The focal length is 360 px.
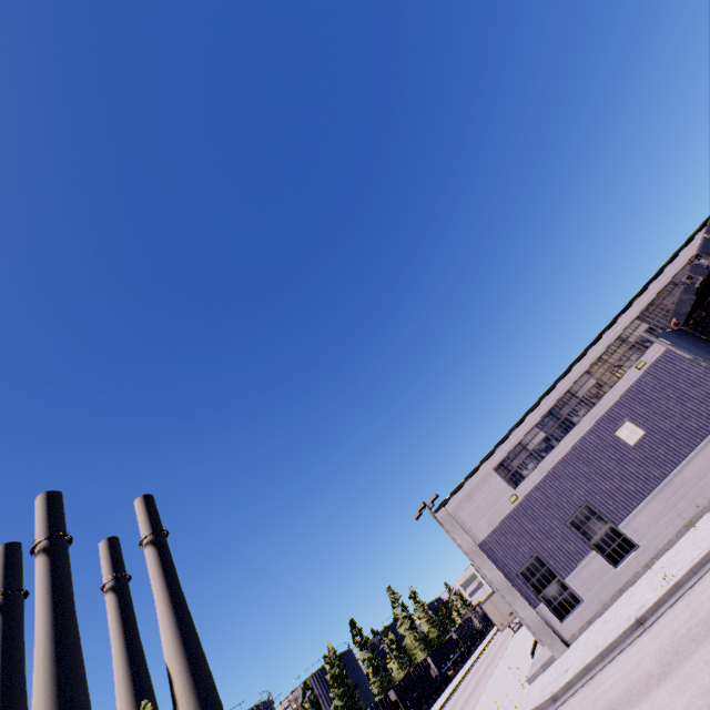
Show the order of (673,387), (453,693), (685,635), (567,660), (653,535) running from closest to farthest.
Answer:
(685,635) → (567,660) → (653,535) → (673,387) → (453,693)

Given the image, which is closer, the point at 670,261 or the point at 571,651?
the point at 571,651

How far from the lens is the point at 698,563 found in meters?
11.7

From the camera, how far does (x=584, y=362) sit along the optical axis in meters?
19.5

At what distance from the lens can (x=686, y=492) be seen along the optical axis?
15695 mm

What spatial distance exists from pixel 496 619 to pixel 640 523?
1095 inches

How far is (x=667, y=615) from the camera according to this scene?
11.1m

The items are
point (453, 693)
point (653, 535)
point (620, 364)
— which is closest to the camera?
point (653, 535)

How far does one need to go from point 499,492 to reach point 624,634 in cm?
769

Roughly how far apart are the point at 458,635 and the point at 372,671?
58.2ft

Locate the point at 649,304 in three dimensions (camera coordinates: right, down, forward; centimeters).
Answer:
(1575, -270, 1898)

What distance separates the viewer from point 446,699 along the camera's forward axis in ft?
128

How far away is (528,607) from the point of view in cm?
1691

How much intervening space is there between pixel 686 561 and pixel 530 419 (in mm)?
8402

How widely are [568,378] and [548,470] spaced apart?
5.13m

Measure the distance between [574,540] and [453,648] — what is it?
6163 cm

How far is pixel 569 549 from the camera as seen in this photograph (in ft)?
55.9

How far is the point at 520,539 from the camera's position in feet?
59.5

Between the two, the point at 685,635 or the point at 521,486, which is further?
the point at 521,486

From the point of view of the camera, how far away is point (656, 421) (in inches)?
672

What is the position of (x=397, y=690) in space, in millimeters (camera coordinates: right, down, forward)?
(5403, 42450, 44906)

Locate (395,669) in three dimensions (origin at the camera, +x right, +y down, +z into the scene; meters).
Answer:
(7.56, 58.69, 66.25)
